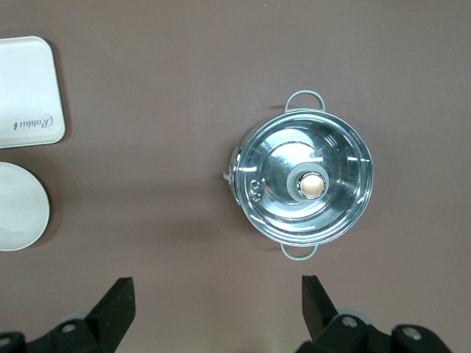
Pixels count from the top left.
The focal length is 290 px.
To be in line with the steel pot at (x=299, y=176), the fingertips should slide 11.3 cm to the right.
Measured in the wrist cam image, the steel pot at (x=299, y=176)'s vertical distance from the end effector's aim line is 2.8 cm up.
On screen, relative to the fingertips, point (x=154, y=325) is lower.
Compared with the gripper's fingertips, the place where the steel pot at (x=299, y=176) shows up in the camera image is higher.
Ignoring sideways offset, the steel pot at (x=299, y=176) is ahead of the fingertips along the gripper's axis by 29.3 cm.
